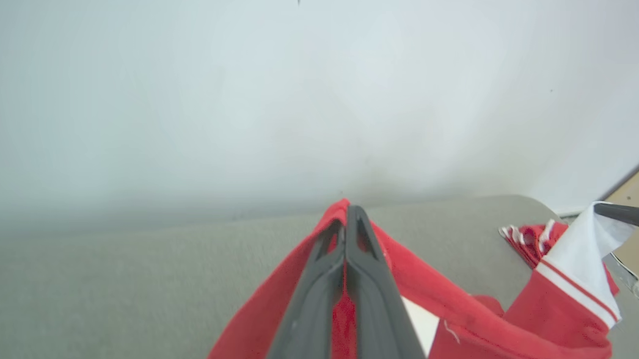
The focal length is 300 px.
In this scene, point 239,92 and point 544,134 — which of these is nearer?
point 239,92

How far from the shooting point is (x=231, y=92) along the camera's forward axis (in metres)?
0.375

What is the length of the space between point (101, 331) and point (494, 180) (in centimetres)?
68.7

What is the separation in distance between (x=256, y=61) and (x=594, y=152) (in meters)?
0.782

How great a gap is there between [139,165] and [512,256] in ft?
1.946

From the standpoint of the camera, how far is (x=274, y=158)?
0.456 meters

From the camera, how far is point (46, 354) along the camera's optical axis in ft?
0.828

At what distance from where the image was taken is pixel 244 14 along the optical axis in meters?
0.320

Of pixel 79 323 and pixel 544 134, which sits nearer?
pixel 79 323

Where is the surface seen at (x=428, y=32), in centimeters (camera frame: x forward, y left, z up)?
(37.2, -13.9, 18.9)

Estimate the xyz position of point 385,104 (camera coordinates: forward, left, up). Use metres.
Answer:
(0.433, -0.096, 0.110)

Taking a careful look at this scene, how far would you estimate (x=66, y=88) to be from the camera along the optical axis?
332 millimetres

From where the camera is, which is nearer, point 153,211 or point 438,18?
point 438,18

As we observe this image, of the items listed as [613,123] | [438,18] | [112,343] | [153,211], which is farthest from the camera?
[613,123]

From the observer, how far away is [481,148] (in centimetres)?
54.4

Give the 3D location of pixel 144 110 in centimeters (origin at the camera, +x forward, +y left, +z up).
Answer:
(36.7, 20.8, 8.2)

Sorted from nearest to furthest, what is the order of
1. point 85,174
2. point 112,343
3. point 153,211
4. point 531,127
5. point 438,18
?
point 112,343
point 438,18
point 85,174
point 153,211
point 531,127

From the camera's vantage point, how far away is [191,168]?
437 mm

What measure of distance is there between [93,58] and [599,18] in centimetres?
68.4

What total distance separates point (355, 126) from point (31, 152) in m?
0.412

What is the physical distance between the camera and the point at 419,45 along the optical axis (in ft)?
1.253

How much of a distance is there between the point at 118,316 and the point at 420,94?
0.450m

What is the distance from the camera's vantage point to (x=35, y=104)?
33.6 cm
